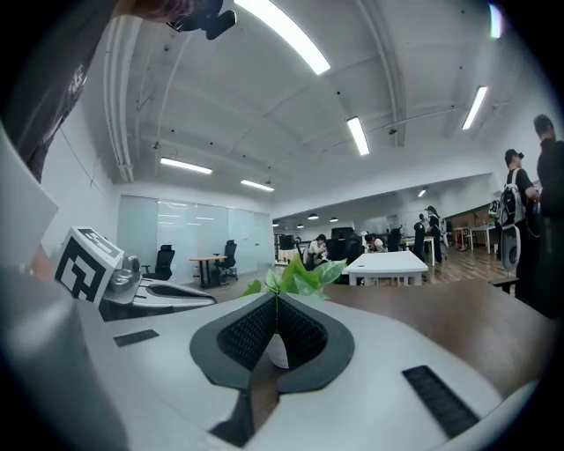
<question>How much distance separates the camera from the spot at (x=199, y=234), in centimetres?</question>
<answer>362.7 centimetres.</answer>
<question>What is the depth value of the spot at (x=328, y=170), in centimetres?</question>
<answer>424.6 centimetres.</answer>
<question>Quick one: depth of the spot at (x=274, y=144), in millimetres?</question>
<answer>3331 millimetres.</answer>
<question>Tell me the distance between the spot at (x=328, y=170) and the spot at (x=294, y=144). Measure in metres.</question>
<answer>1.586 metres.</answer>
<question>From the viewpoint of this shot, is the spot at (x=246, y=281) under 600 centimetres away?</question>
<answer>Yep.</answer>
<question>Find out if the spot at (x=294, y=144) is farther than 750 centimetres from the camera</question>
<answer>Nope.</answer>
